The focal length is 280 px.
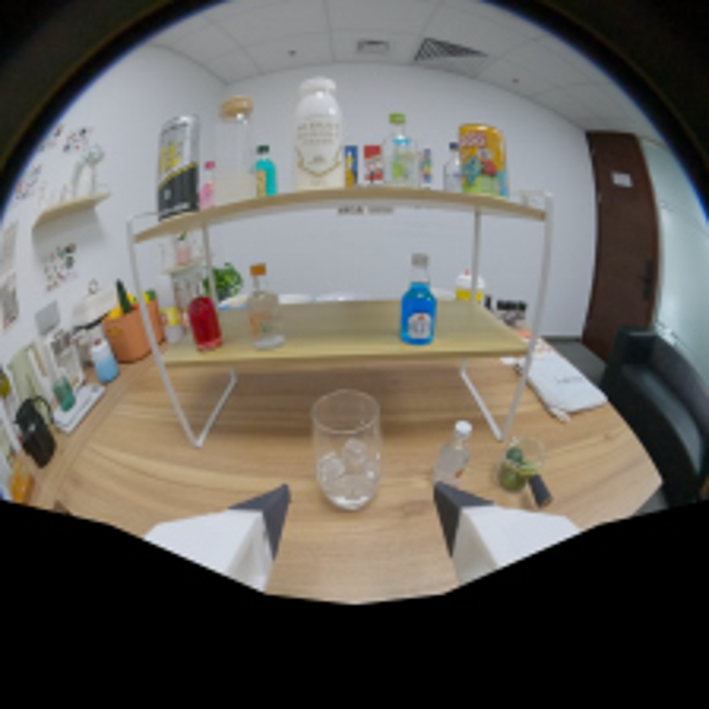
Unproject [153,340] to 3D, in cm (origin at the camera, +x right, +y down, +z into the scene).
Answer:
(-25.0, -2.0, 27.7)

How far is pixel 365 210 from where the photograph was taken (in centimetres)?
182.6

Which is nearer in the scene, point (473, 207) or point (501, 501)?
point (473, 207)

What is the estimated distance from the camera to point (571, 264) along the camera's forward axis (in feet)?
6.39

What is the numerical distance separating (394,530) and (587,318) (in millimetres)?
3188

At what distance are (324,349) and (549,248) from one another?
0.920ft

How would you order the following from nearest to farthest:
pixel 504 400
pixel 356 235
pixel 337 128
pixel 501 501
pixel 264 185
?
1. pixel 337 128
2. pixel 501 501
3. pixel 264 185
4. pixel 504 400
5. pixel 356 235

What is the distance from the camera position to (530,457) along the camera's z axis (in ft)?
0.93

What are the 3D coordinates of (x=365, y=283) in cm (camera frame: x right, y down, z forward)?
(8.5, -57.0, 210.0)

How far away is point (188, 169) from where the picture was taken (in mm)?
208

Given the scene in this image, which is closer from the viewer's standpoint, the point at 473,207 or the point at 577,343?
the point at 473,207

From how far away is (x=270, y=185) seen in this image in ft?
1.04

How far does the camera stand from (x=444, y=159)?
1.61m

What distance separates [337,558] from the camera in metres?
0.23

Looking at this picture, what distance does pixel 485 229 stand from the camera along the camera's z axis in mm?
1869

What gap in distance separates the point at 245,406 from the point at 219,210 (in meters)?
0.35

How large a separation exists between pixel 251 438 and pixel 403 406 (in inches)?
10.05

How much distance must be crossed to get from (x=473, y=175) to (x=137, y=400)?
721mm

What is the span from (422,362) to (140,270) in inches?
52.37

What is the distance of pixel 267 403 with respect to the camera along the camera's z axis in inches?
18.87

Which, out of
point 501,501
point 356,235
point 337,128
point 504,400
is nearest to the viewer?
point 337,128

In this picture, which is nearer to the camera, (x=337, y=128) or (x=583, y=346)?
(x=337, y=128)

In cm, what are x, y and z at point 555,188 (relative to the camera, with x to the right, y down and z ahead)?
(183.8, -154.3, 161.7)
